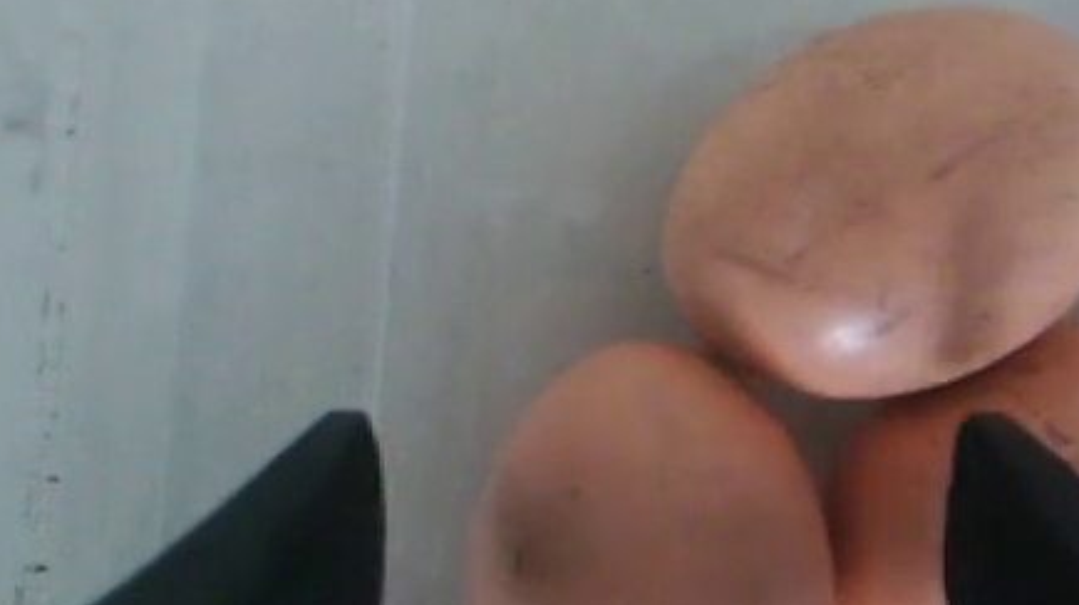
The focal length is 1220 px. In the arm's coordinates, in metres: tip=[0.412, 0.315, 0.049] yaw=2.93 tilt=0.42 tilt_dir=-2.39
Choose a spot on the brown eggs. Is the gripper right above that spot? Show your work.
Brown eggs: pixel (653, 583)
Going straight down, the gripper lands at: (668, 482)
Gap right in the image ≈ -0.002 m
Gap up in the image ≈ -0.009 m
Image right, in the arm's axes = (cos(yaw), sin(yaw)) = (cos(2.93), sin(2.93)) = (-0.978, 0.210)
Image up, in the arm's axes = (-sin(yaw), cos(yaw)) = (-0.210, -0.978)
Move = gap right × image right + gap up × image up = -0.002 × (-0.978, 0.210) + (-0.009) × (-0.210, -0.978) = (0.004, 0.008) m
Target = tip + move = (0.412, 0.315) + (0.004, 0.008) = (0.416, 0.323) m
Distance to move = √(0.004² + 0.008²) = 0.009 m
Lined up (within 0.02 m)? 0.009 < 0.02, so yes
